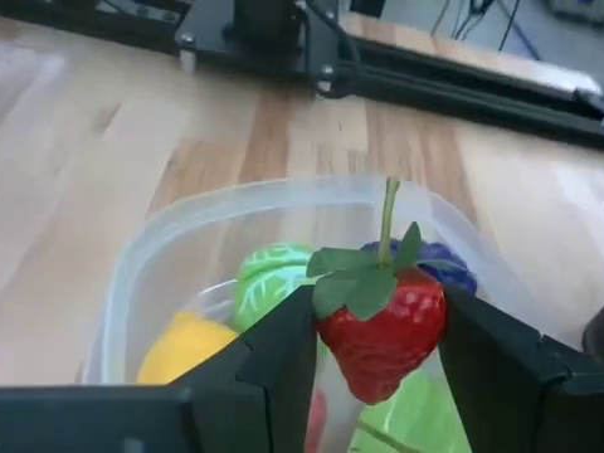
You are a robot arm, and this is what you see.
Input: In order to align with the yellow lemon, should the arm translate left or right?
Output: Left
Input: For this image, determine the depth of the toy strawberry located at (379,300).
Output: 89 millimetres
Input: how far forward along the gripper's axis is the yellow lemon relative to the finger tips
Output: 22 millimetres
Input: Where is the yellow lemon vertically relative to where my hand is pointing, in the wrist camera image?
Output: Down: 28 millimetres
